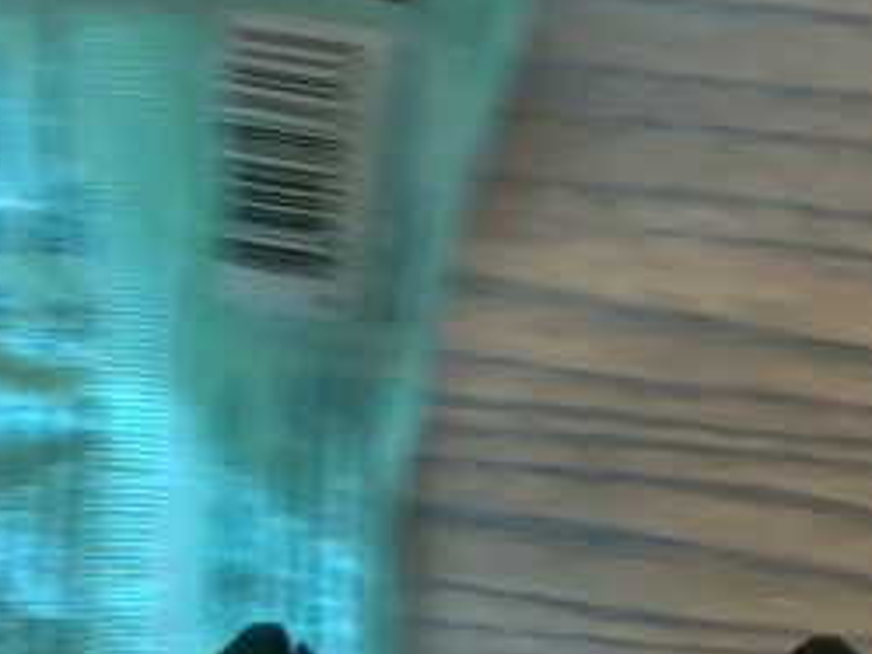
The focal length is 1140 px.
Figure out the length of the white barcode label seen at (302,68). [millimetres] 30 mm
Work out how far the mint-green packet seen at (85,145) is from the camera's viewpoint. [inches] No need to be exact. 4 in
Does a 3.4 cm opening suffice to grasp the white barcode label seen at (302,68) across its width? Yes
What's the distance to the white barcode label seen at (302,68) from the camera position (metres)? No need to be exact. 0.11 m
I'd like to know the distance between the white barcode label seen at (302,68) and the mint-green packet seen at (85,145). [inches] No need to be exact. 1 in
